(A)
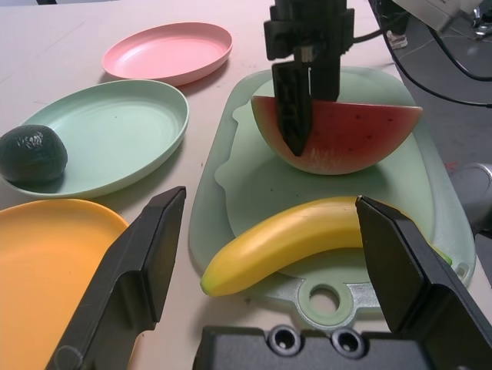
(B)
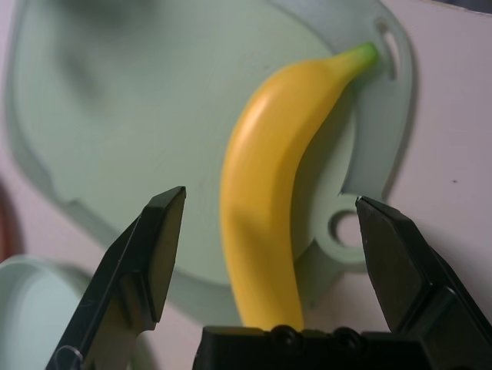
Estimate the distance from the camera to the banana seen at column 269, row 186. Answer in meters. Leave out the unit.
0.146
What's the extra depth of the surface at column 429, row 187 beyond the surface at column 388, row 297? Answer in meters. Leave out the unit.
0.044
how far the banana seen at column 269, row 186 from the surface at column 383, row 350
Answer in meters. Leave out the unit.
0.095
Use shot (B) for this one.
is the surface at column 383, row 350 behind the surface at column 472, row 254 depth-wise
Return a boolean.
false
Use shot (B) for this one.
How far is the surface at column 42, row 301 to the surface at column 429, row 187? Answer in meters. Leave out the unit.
0.328
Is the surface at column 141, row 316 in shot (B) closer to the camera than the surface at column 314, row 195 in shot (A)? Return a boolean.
true
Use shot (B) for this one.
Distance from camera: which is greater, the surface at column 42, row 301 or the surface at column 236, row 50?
surface at column 42, row 301
